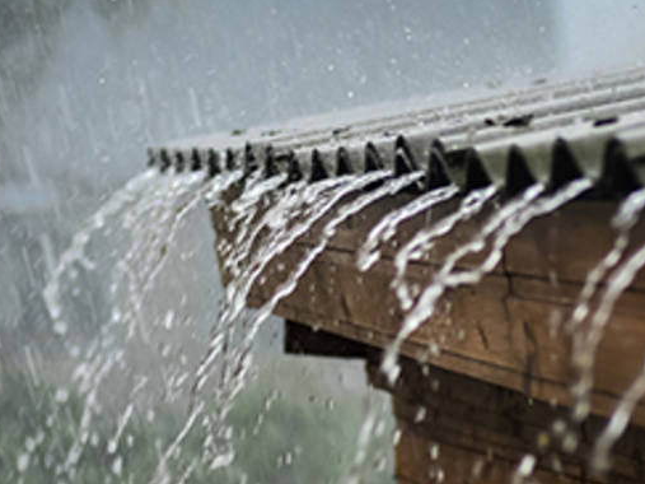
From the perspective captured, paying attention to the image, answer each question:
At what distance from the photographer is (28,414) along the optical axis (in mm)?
18766

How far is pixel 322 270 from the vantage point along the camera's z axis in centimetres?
313

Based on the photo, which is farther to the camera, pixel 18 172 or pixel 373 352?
pixel 18 172

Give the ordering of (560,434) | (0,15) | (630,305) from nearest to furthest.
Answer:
(630,305) → (560,434) → (0,15)

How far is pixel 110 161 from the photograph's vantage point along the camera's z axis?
2300 cm

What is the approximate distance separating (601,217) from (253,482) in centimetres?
1735

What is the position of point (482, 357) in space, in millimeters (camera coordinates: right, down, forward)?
(272, 195, 2190)

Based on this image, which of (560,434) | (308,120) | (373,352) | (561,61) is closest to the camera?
(560,434)

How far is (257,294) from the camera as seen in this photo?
3724mm

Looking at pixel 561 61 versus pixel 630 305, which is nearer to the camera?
pixel 630 305

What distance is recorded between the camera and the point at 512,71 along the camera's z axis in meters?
30.6

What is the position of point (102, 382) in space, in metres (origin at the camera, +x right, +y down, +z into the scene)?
(-3.53, 2.26, 20.97)

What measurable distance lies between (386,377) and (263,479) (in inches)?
603

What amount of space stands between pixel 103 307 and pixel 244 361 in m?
19.0

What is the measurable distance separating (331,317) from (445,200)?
0.98 metres

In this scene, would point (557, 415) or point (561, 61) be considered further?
point (561, 61)

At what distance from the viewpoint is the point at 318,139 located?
3.23 metres

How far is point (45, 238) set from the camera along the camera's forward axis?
2166 centimetres

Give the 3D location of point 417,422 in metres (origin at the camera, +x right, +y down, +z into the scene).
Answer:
(0.26, 0.50, 3.57)

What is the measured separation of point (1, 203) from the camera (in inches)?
836

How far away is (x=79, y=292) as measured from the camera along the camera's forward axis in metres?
21.5

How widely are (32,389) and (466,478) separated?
54.2 feet

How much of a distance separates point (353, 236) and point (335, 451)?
1677 cm
